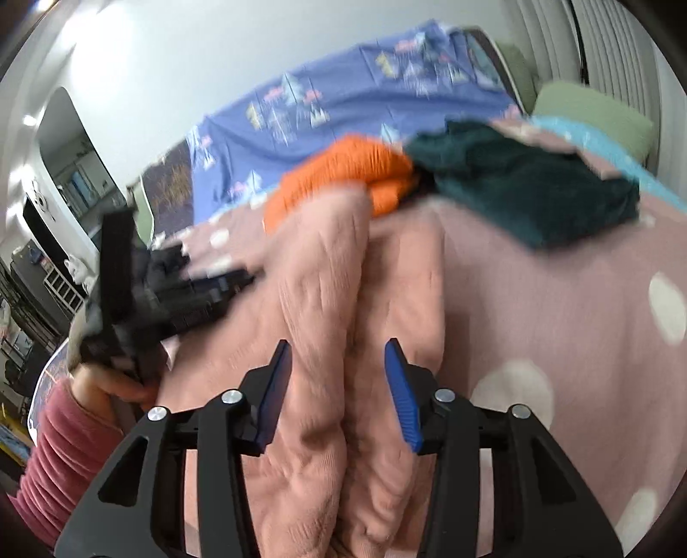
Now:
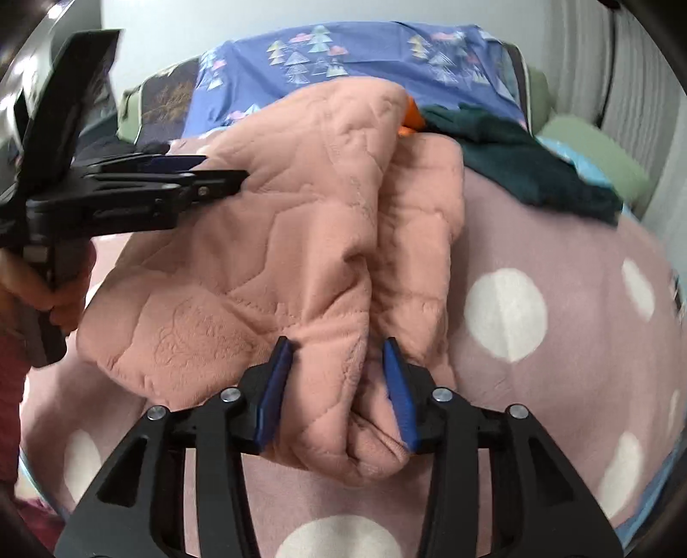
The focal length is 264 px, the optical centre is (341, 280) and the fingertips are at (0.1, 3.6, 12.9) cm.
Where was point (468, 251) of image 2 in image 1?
[468, 347]
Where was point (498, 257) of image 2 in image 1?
[501, 344]
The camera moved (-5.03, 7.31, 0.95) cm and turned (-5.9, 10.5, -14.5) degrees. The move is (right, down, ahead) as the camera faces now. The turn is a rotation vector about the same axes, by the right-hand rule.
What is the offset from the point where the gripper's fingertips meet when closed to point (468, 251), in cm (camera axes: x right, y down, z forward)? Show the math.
In image 1: (468, 347)
Lens distortion: too large to triangulate
Depth: about 19.2 cm
Right of the camera: about 10.1 cm
Down from the camera: about -2.3 cm
From the fingertips = (right, down, depth) - fingertips = (10.1, -2.3, 19.2) - (0.1, 3.6, 12.9) = (10.0, -5.9, 6.3) cm
Is that point where the fingertips would close? no
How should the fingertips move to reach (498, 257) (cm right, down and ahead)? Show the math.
In image 1: (501, 344)
Lens distortion: too large to triangulate
Depth: about 18.4 cm
Right of the camera: about 12.5 cm
Down from the camera: about -1.8 cm
From the fingertips = (right, down, depth) - fingertips = (12.5, -1.8, 18.4) - (0.1, 3.6, 12.9) = (12.4, -5.4, 5.5) cm
Is that point where the fingertips would close? no
